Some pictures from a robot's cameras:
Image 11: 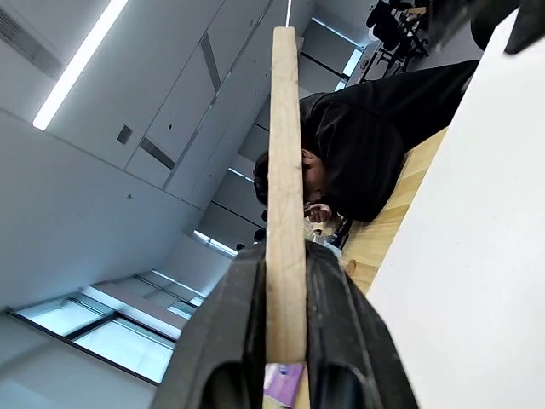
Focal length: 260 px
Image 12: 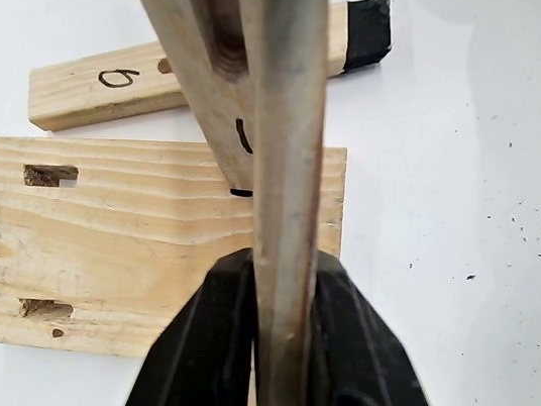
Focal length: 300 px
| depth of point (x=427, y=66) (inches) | 7.8 |
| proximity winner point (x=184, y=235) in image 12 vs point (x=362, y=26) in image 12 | point (x=184, y=235) in image 12 |
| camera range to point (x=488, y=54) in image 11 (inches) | 18.3 |
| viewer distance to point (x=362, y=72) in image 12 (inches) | 7.8 |
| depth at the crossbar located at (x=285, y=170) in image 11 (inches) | 3.6 |
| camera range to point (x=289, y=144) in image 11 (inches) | 3.7 |
